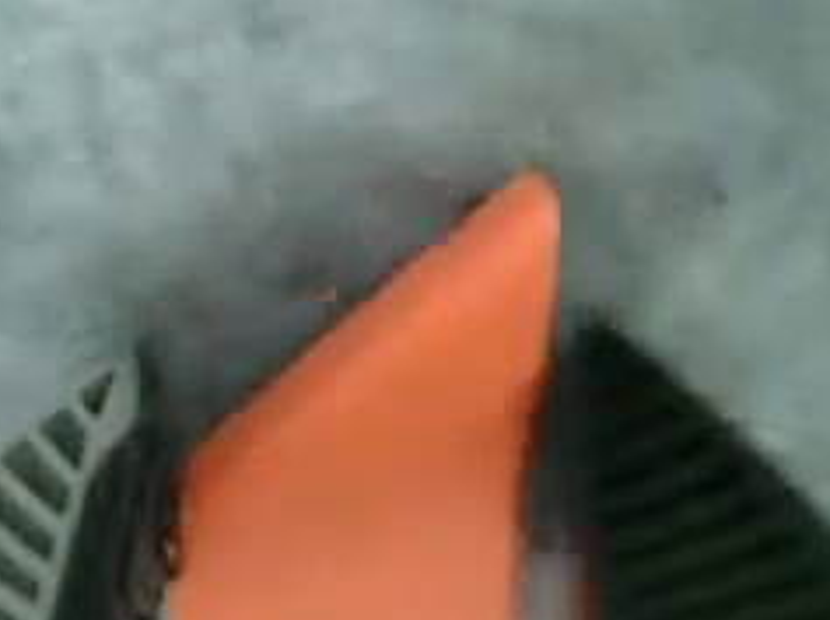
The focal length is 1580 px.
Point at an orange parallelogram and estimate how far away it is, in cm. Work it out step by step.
Position in the image: (341, 607)
Opposite edges: (182, 570), (508, 615)
Span in pixels = sqrt((508 - 182)^2 + (615 - 570)^2) = 329 px
Physical span: about 2.5 cm
Depth = focal length * physical span / span in pixels = 1580 * 2.5 / 329 = 12.0 cm
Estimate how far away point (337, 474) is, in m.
0.113
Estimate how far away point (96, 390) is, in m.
0.110
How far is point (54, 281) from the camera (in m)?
0.108
